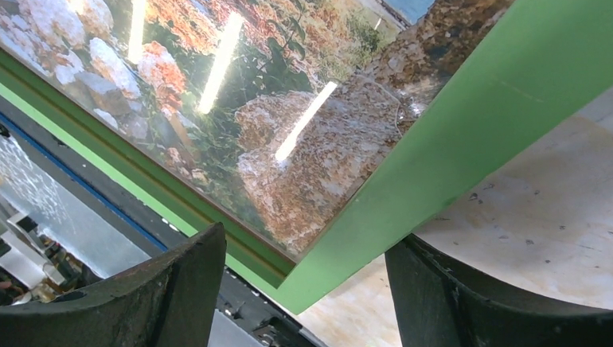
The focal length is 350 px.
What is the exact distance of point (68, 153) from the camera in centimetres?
31.3

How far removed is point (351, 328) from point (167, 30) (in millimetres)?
214

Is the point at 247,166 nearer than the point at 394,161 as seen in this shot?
No

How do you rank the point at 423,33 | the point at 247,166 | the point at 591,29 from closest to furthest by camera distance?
1. the point at 591,29
2. the point at 423,33
3. the point at 247,166

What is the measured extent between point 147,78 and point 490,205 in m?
0.158

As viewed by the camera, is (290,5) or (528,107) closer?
(528,107)

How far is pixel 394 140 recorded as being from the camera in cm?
11.5

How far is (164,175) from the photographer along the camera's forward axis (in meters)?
0.218

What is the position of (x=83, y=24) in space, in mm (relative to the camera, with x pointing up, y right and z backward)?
(71, -106, -165)

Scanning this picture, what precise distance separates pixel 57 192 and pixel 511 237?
1.571ft

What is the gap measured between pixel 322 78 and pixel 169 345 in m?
0.090

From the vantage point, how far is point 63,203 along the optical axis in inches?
17.41

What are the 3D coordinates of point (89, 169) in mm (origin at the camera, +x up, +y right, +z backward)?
(3, -195, -312)

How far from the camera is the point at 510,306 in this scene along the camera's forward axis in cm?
6.1

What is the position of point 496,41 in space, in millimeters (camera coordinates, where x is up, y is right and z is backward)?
(28, 41, -73)

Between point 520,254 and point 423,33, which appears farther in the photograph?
point 520,254

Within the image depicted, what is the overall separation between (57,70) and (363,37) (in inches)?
7.86

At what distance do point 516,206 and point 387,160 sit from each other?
4.5 centimetres

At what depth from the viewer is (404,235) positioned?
121mm

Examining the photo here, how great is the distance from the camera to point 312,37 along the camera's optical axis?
107 mm

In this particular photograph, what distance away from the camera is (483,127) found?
0.277ft

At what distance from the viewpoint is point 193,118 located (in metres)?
0.168

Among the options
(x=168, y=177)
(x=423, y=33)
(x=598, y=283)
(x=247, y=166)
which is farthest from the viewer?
(x=168, y=177)
